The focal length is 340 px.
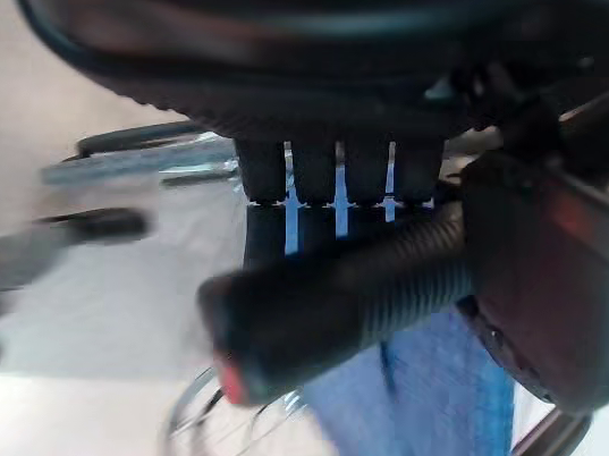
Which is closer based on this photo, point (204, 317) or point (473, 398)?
point (204, 317)

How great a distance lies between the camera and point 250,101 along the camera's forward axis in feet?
0.213

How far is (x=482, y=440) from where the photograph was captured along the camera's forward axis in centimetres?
17.6

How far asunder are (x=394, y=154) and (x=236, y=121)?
59 millimetres

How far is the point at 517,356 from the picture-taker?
0.265 ft

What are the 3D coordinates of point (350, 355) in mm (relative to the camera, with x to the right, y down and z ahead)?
(11, 31, 80)

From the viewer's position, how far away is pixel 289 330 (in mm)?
72

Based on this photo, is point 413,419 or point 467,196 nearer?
point 467,196

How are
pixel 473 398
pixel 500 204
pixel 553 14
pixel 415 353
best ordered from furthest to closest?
pixel 415 353 > pixel 473 398 > pixel 500 204 > pixel 553 14

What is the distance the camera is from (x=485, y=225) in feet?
0.242

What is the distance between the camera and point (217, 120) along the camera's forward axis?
71 millimetres

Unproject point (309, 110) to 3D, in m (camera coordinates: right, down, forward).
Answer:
(0.001, -0.022, 0.067)

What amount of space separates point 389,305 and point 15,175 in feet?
2.486

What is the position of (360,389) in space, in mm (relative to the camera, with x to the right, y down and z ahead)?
(44, 128, 262)

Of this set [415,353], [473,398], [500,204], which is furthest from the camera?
[415,353]

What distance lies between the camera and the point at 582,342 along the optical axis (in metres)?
0.061

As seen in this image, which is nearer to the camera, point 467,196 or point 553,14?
point 553,14

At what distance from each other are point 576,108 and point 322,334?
0.206ft

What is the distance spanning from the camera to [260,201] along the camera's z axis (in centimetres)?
13.5

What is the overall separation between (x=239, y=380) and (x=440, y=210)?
0.221ft

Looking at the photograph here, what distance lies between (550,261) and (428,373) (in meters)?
0.169

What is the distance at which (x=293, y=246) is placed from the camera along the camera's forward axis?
5.23 inches
